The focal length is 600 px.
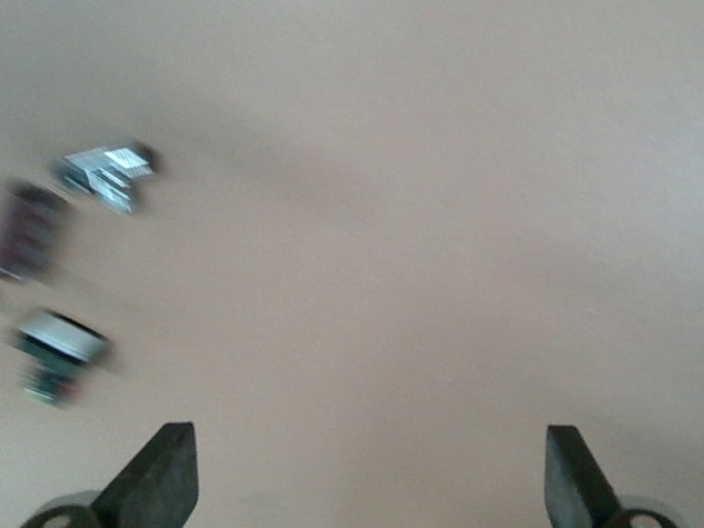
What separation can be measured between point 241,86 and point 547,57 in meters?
0.192

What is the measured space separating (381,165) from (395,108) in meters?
0.037

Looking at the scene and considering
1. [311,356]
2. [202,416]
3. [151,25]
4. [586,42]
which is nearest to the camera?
[586,42]

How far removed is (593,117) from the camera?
349mm

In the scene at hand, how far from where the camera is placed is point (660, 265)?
0.367m

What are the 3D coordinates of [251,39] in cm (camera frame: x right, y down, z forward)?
(-6.2, -14.0, 37.2)

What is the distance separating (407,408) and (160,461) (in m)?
0.306

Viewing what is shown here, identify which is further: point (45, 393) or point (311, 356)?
point (45, 393)

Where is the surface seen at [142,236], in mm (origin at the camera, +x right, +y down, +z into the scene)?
(-142, -20, 421)

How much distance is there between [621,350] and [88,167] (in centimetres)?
36.6

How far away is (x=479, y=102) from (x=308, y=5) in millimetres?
120

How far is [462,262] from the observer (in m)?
0.388

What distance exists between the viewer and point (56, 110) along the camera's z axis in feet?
1.334

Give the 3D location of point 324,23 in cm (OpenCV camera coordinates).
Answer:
(-1.7, -14.8, 36.1)

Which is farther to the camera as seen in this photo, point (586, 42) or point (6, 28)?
point (6, 28)

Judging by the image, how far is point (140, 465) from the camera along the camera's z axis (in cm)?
13.3

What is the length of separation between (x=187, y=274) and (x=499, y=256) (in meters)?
0.213

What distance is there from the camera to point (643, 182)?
13.95 inches

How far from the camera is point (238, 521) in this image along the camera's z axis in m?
0.475

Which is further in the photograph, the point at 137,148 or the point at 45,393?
the point at 45,393

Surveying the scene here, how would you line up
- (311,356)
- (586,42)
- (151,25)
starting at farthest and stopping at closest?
(311,356) → (151,25) → (586,42)

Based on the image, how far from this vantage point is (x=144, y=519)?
12.9cm

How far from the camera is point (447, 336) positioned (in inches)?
15.92
